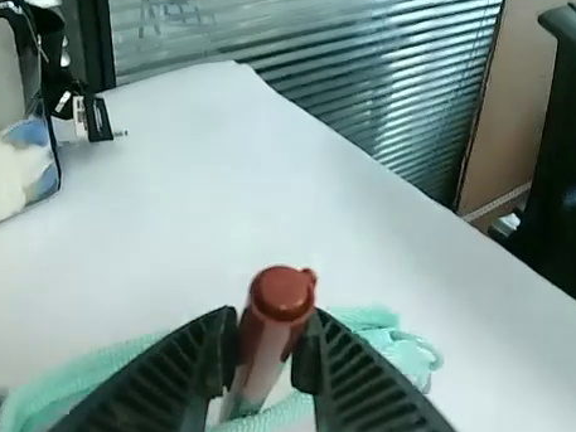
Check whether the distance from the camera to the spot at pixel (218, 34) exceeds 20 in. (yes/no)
yes
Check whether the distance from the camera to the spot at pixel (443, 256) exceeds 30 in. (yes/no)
no
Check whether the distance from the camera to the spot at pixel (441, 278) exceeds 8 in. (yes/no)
yes
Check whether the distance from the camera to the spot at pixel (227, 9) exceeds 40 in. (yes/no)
no
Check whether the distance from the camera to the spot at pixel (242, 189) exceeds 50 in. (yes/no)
no
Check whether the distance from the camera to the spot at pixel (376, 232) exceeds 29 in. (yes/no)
no
